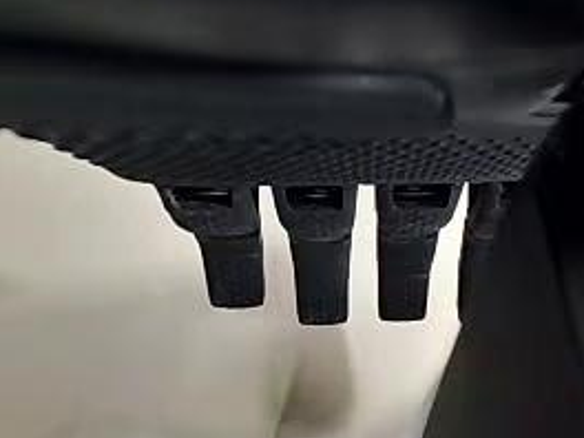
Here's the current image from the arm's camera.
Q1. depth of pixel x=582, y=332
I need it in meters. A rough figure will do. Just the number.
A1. 0.06

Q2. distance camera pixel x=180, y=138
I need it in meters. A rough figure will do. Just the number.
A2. 0.08

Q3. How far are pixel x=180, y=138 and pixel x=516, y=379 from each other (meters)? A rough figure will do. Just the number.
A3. 0.04

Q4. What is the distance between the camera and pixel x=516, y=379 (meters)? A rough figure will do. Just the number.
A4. 0.06

